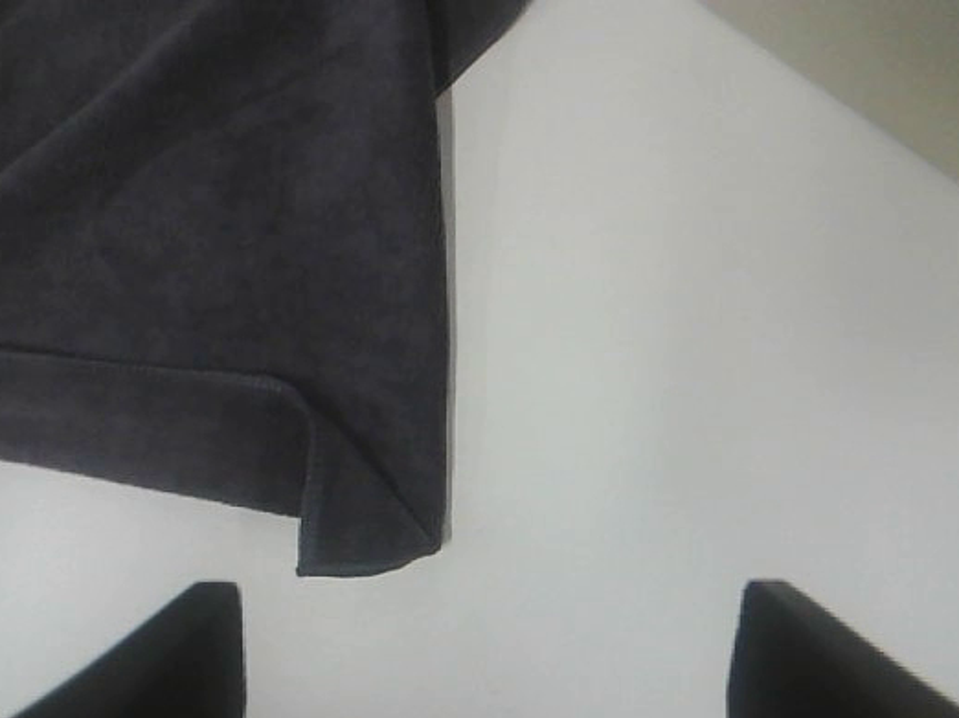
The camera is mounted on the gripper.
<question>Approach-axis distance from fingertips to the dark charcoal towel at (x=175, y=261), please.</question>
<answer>I'd say 0.289 m.</answer>
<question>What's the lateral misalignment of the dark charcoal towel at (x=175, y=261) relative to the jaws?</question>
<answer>About 0.126 m to the left.</answer>
